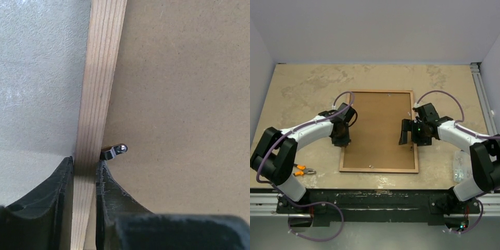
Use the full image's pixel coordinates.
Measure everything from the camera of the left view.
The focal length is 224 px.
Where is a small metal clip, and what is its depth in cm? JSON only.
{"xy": [114, 151], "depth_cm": 14.8}
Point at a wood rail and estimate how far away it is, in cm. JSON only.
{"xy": [99, 89], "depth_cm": 12.4}
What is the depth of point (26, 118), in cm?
14.1
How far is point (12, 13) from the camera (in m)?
0.110
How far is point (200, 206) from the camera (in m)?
0.181
